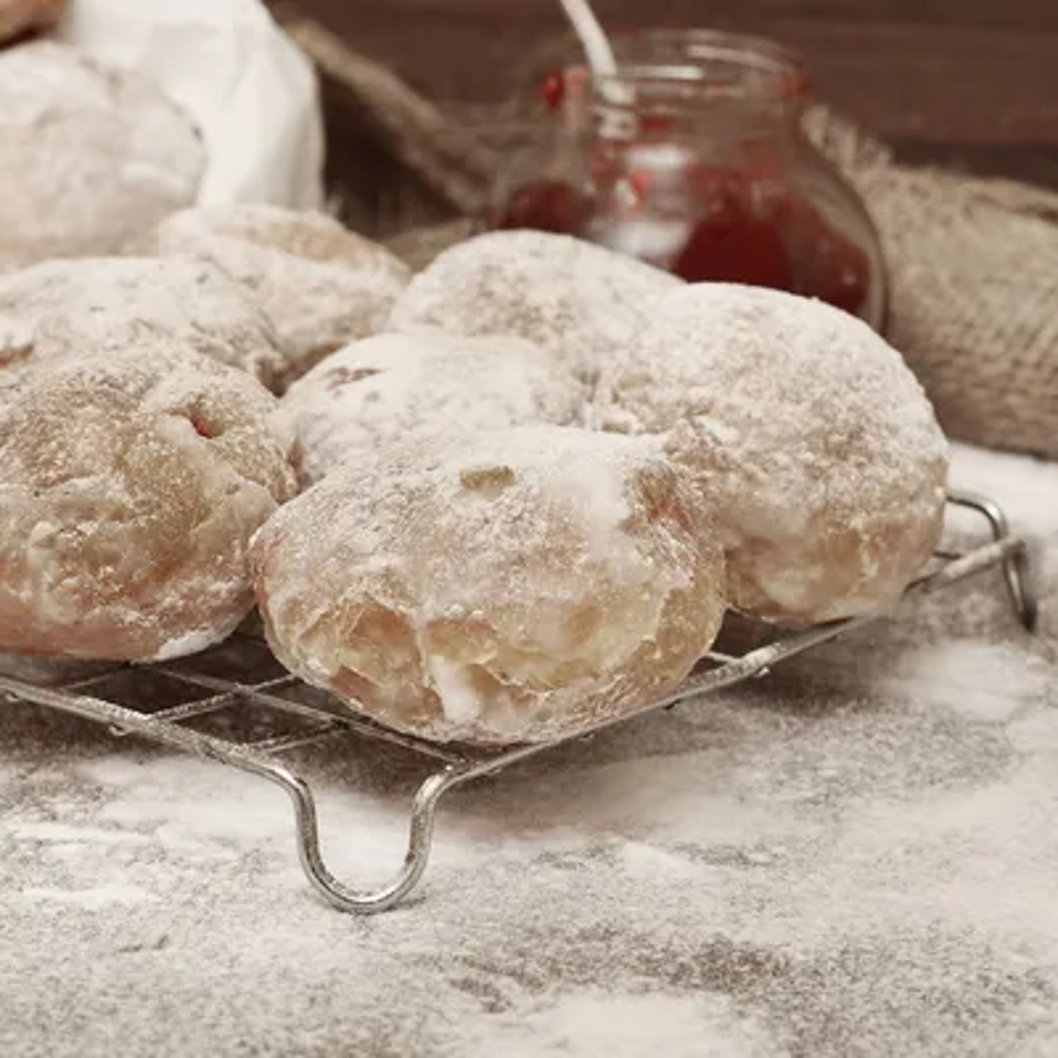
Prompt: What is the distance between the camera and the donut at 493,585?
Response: It's roughly 57.6cm from the lens.

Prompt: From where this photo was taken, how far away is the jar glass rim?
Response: It's 83.6cm away.

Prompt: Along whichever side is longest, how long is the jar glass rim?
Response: Around 6.8cm long.

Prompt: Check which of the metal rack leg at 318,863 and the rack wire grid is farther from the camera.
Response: The rack wire grid.

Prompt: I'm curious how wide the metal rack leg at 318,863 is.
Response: It's about 2.3cm across.

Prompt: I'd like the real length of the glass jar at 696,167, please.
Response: It's about 9.1cm long.

